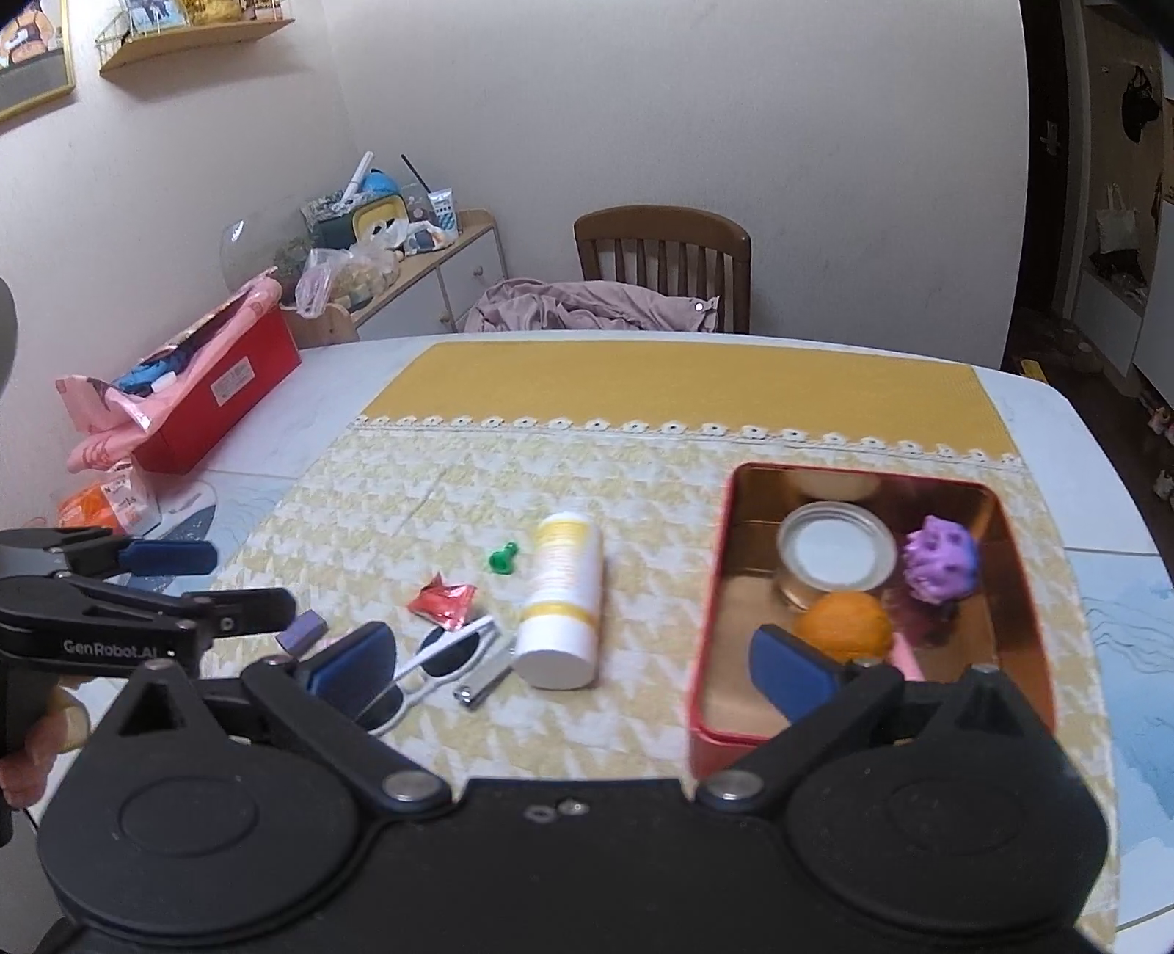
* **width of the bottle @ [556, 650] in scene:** 41 mm
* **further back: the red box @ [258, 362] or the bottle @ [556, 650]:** the red box
